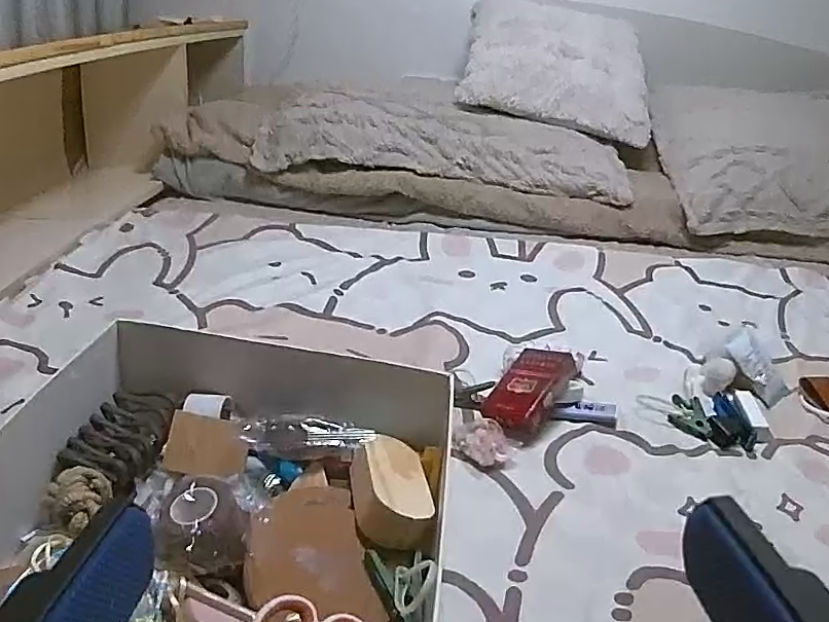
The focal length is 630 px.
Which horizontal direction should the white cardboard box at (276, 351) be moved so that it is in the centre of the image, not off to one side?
right
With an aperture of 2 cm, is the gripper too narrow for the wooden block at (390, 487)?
Yes
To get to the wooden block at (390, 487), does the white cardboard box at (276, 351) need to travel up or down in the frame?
down
